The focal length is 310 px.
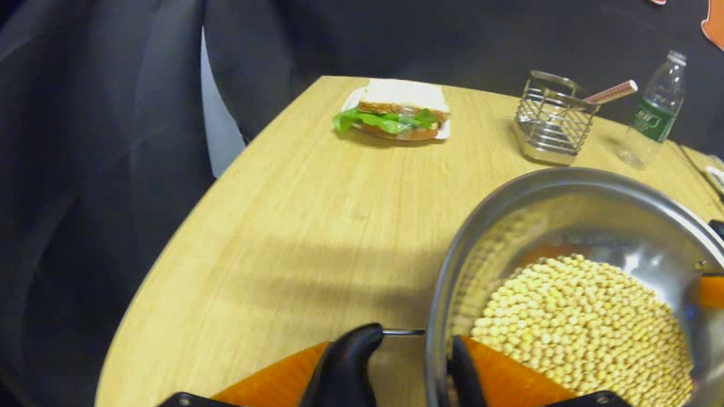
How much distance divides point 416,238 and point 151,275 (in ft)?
0.726

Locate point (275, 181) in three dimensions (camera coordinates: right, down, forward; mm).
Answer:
(-85, -24, 283)

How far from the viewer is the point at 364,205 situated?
261mm

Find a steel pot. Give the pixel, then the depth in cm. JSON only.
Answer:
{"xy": [588, 217], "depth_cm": 18.0}

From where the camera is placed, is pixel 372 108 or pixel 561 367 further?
pixel 372 108

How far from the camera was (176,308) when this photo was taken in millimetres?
175

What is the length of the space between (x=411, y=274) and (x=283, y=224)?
11.3 centimetres

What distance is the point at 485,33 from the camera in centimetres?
46.5

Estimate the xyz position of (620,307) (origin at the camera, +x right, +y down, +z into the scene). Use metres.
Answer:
(0.187, 0.088, 0.147)

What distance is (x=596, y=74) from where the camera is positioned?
43.3 cm

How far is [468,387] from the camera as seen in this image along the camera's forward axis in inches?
3.22

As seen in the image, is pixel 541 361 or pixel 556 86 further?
pixel 556 86

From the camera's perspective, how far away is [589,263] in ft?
0.601

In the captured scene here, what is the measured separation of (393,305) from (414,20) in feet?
1.910

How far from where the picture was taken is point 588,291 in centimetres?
16.3

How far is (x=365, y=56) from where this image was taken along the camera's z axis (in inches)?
22.99

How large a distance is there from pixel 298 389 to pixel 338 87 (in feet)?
1.676

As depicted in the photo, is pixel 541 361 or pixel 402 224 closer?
pixel 541 361
